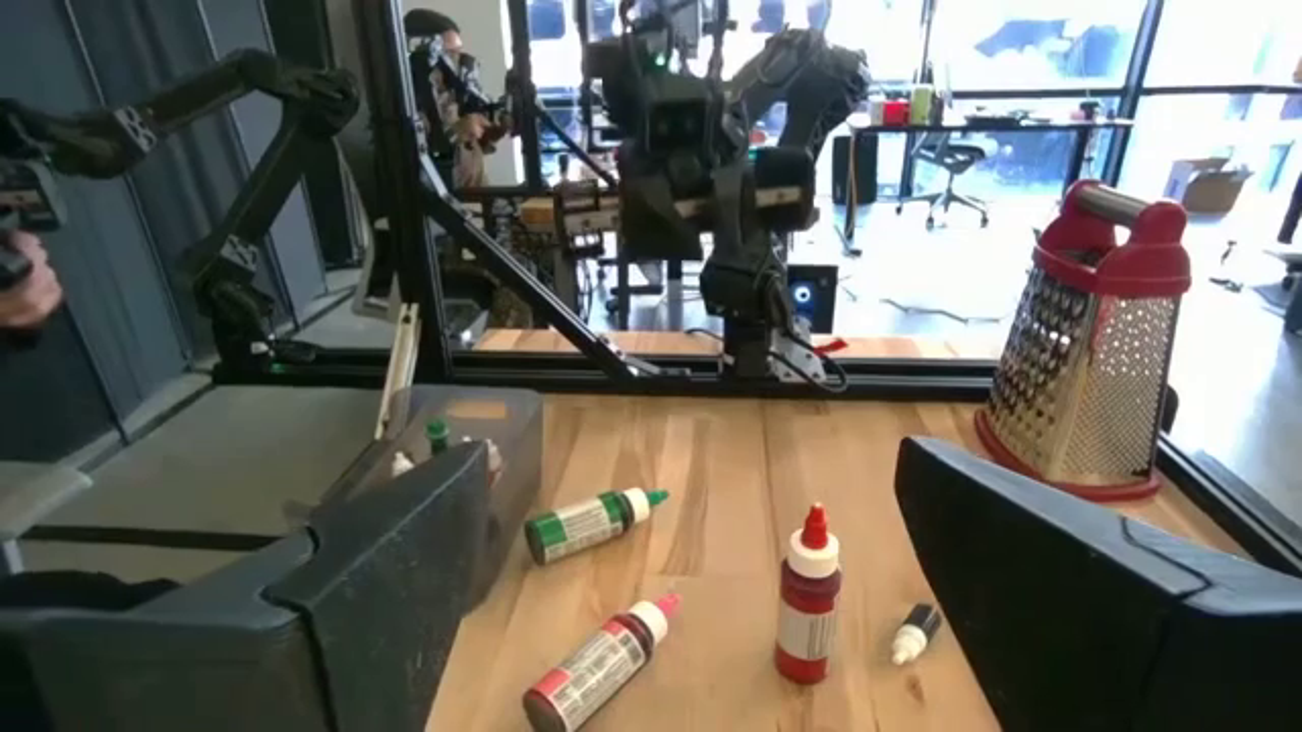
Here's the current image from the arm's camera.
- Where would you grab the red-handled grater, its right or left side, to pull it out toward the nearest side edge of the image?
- Right
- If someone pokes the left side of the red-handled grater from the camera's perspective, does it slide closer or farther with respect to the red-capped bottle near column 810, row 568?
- Farther
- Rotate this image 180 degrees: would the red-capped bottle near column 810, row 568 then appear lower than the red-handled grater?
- No
